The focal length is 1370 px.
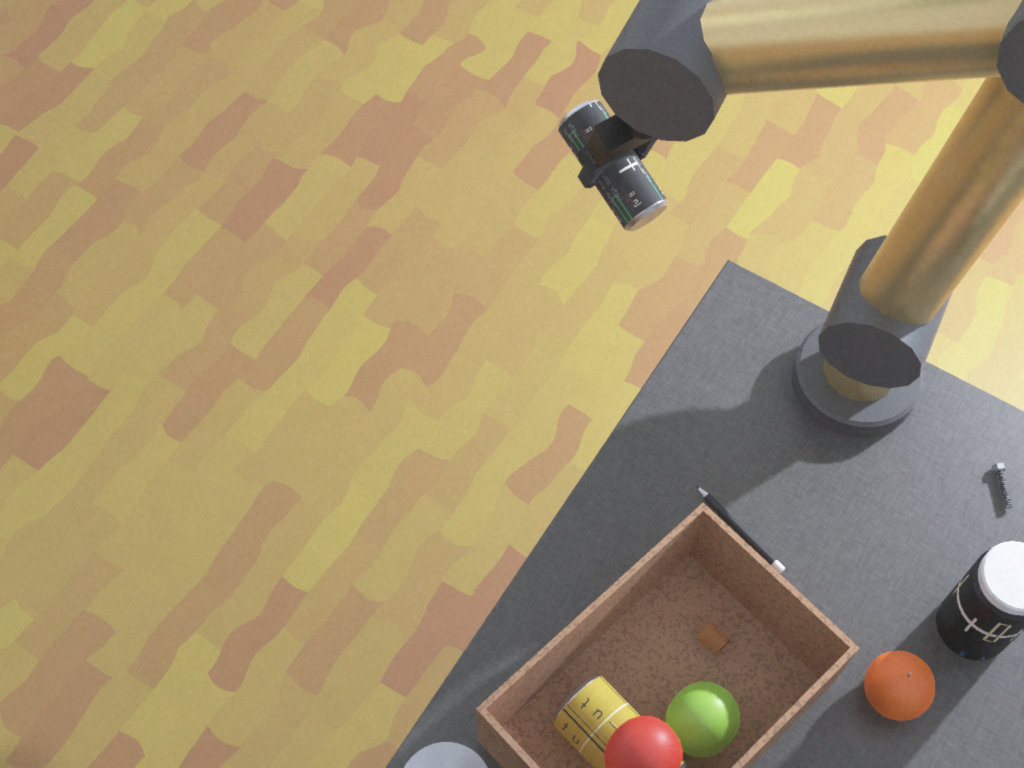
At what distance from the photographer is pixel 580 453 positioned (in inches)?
89.84

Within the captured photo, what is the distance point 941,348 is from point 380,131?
1.10m

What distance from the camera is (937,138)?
260.1cm

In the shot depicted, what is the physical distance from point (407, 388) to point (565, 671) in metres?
1.03

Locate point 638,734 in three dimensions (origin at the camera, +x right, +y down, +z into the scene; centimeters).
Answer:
(11.2, 31.1, 121.5)

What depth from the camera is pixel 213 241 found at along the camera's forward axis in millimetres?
2481

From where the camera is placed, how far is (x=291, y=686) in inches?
82.35

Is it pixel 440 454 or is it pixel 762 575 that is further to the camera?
pixel 440 454

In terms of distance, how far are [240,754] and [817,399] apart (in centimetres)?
106.5

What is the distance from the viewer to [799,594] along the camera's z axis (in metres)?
1.30

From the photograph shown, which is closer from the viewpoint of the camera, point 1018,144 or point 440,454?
point 1018,144

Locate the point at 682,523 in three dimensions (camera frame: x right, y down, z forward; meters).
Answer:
(0.166, 0.136, 1.331)

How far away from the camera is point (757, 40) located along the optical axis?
1.10 m

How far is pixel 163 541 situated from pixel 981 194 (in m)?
1.48

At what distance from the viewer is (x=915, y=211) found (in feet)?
4.03

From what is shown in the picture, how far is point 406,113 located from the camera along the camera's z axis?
2623 mm

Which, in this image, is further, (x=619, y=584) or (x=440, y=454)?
(x=440, y=454)
